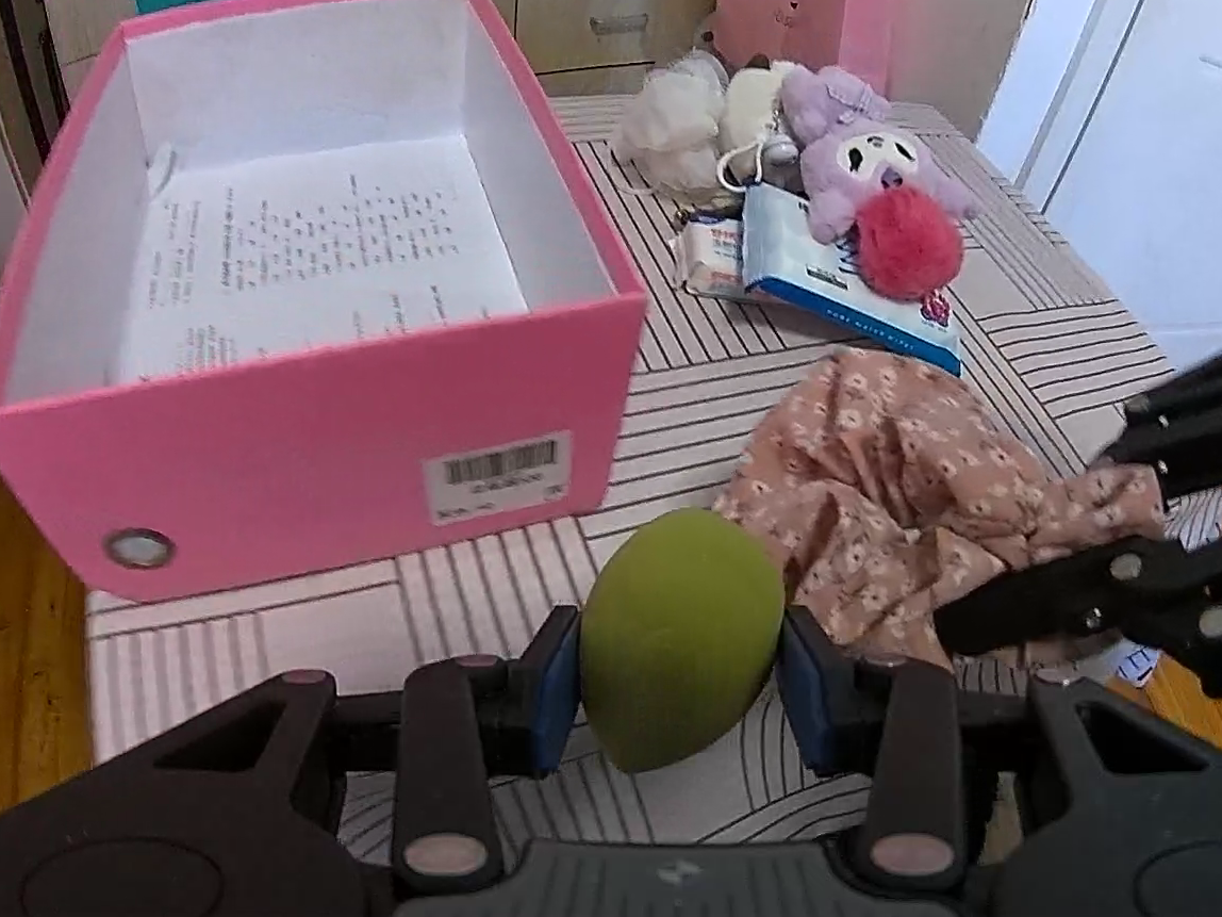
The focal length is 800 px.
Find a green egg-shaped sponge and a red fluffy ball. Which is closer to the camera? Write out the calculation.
Green egg-shaped sponge: at (683, 610), depth ≈ 14.0 cm
Red fluffy ball: at (908, 241), depth ≈ 35.5 cm
Depths: 14.0 < 35.5
Closer to the camera: green egg-shaped sponge
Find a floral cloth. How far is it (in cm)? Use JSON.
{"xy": [885, 490], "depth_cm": 18.8}
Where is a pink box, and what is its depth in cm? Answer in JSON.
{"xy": [323, 298], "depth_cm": 34.9}
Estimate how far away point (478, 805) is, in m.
0.068
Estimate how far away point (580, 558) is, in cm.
29.3
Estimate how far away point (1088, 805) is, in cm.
6.2
